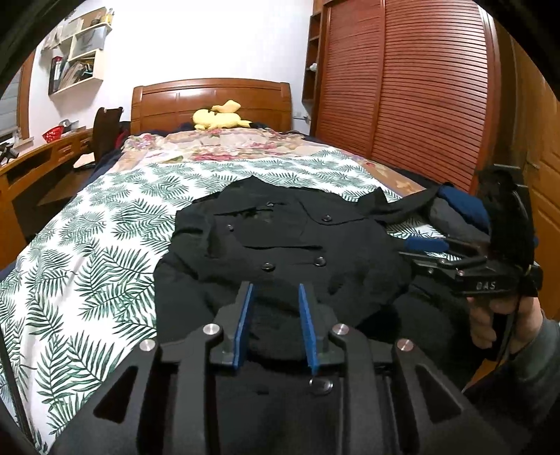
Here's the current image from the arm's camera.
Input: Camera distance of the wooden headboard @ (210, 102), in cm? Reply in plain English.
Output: The wooden headboard @ (210, 102) is at a depth of 151.4cm.
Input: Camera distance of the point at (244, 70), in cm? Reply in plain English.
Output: The point at (244, 70) is at a depth of 154.7cm.
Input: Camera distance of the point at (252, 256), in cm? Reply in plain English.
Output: The point at (252, 256) is at a depth of 35.1cm.
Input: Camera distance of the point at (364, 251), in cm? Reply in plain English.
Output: The point at (364, 251) is at a depth of 37.3cm.
